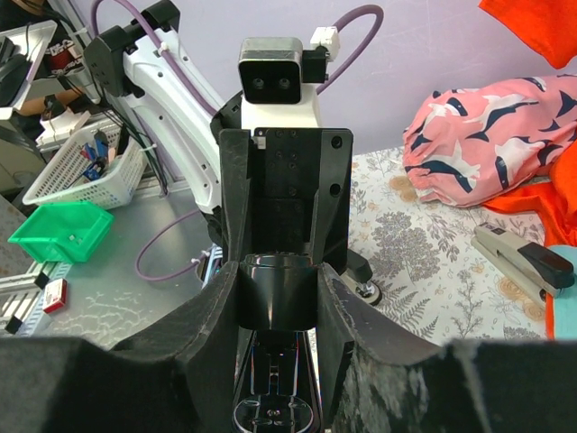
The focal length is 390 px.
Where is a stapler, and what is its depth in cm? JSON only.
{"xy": [535, 268], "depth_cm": 47.4}
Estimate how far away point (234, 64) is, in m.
0.764
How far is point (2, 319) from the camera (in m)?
0.733
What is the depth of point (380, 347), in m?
0.068
